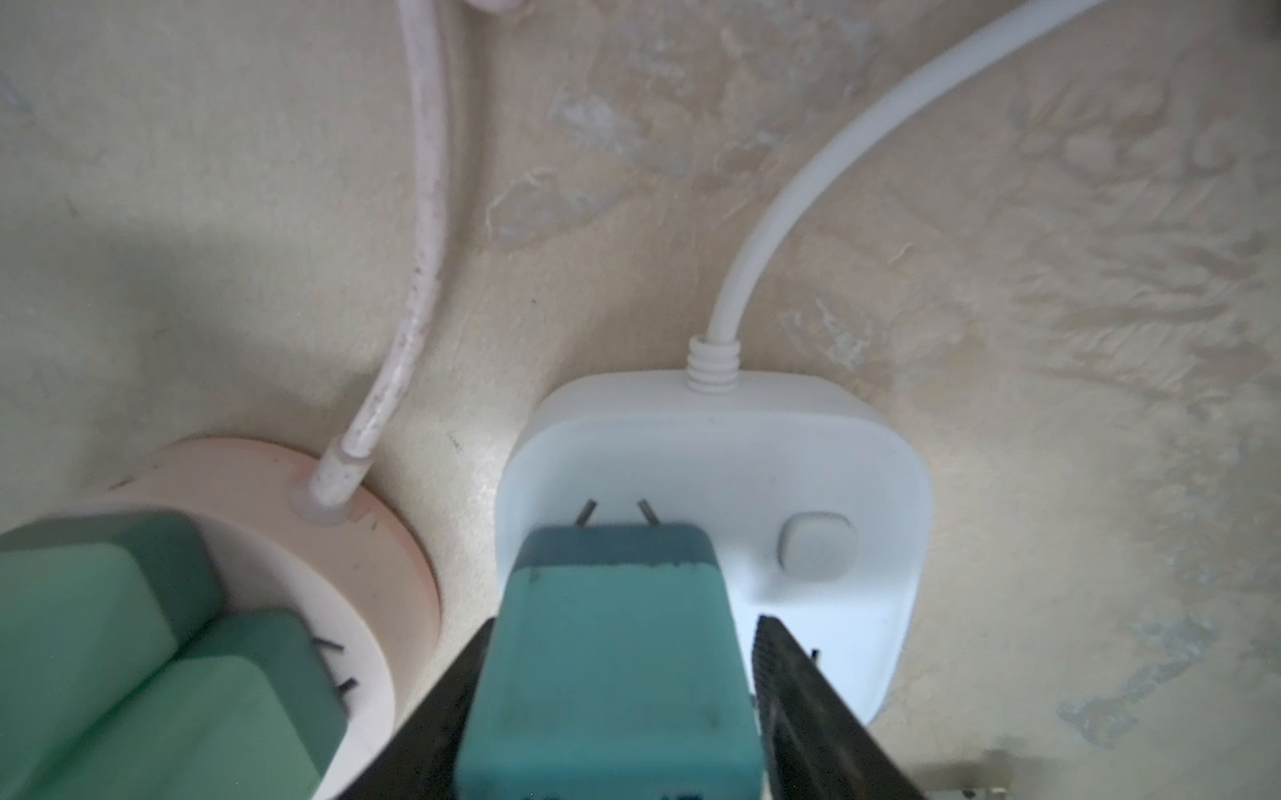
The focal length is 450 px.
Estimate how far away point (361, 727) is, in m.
0.120
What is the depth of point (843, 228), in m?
0.106
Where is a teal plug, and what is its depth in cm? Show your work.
Pixel: (609, 693)
Endpoints: (484, 659), (742, 659)
Size in pixels = 742 − 484 = 258 px
Real size ≈ 3.9 cm
Depth = focal length × real size / size in pixels = 450 × 3.9 / 258 = 6.8 cm
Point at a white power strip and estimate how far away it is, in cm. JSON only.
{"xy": [831, 443], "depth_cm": 9.3}
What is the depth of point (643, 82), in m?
0.097
